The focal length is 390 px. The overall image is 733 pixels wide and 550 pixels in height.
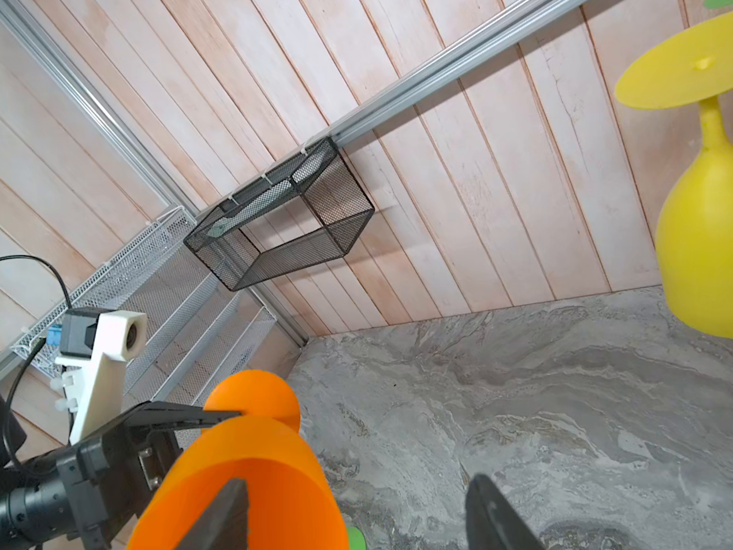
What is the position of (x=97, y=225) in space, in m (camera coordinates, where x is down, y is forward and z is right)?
(-0.090, 0.742, -0.527)

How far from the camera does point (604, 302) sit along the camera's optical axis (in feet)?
1.834

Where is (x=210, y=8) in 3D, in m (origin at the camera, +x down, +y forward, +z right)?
(-0.369, 0.567, -0.231)

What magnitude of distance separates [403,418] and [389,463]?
0.234ft

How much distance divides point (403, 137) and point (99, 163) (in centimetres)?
61.8

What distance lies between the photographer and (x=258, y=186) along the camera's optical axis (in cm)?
68.0

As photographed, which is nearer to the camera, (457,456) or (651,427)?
(651,427)

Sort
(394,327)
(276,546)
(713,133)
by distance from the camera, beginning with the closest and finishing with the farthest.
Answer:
(276,546), (713,133), (394,327)

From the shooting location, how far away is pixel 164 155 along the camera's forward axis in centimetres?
79.7

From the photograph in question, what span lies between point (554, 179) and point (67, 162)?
2.782ft

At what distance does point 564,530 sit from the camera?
0.393 m

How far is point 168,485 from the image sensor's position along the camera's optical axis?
0.466 ft

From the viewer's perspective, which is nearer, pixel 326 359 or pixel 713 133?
pixel 713 133

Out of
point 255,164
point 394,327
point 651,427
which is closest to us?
point 651,427

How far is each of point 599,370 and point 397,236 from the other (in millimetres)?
363

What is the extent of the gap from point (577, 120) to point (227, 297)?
68.7 centimetres

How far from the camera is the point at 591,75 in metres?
0.441

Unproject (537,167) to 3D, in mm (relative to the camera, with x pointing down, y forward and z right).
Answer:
(-135, 526, 228)

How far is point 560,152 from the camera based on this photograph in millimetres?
504

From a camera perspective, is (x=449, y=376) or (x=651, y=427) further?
(x=449, y=376)

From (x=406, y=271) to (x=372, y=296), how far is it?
0.118 meters

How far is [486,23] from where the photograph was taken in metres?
0.411

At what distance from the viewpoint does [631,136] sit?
462mm
